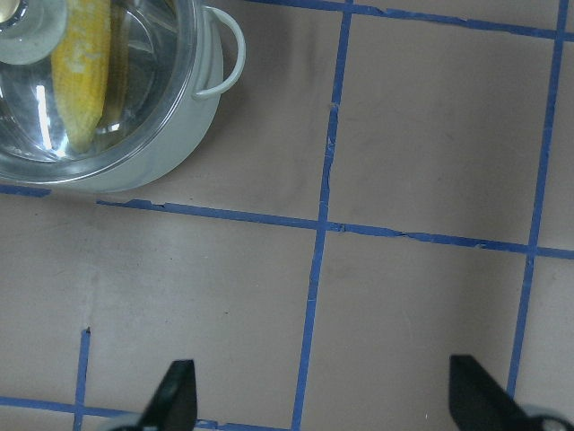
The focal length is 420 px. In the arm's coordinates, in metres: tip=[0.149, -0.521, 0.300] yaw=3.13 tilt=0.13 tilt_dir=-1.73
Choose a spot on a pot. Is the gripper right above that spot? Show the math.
Pot: at (171, 153)
Going straight down, the gripper lands at: (297, 276)
Error right in the picture ~ -0.112 m
Error up in the picture ~ 0.123 m
Picture right, in the arm's axes = (cos(yaw), sin(yaw)) = (cos(3.13), sin(3.13)) = (-1.000, 0.012)
Picture up, in the arm's axes = (-sin(yaw), cos(yaw)) = (-0.012, -1.000)
Move = error right * picture right + error up * picture up = -0.112 * (-1.000, 0.012) + 0.123 * (-0.012, -1.000) = (0.111, -0.124) m
Goal = tip + move = (0.149, -0.521) + (0.111, -0.124) = (0.260, -0.645) m
Distance to move = sqrt(0.111**2 + (-0.124)**2) = 0.166 m
Lined up (within 0.02 m)? 0.166 >= 0.02, so no
